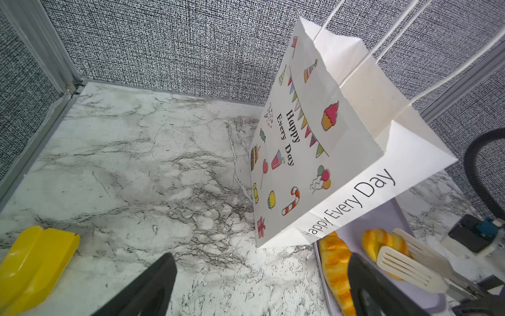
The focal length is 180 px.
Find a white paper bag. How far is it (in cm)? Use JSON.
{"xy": [344, 146], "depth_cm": 13.8}
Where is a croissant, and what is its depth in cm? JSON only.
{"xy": [377, 238], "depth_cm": 32.6}
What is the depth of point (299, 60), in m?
0.217
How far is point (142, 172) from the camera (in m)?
0.343
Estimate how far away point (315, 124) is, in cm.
17.4
